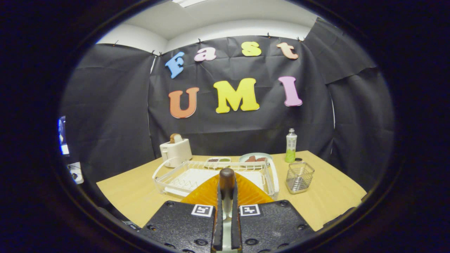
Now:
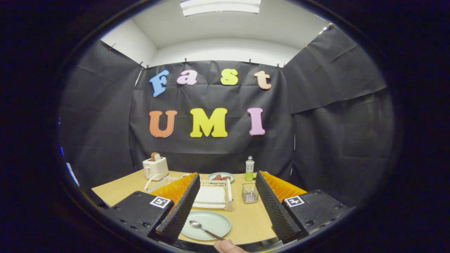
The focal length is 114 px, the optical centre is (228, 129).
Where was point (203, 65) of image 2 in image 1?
[220, 42]
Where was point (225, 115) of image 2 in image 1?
[254, 85]
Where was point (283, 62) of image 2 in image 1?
[302, 36]
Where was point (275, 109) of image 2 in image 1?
[307, 79]
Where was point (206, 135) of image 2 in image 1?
[235, 109]
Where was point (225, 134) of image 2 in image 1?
[256, 106]
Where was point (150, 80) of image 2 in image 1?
[166, 64]
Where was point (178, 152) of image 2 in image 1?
[203, 132]
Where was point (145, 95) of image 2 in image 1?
[162, 78]
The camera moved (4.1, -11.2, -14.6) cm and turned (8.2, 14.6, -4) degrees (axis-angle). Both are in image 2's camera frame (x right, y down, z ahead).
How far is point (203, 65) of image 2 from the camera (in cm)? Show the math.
Same point in image 1: (220, 42)
Lens distortion: too large to triangulate
Depth ~ 109.1 cm
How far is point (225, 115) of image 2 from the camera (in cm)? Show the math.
Same point in image 1: (254, 85)
Lens distortion: too large to triangulate
Depth ~ 106.4 cm
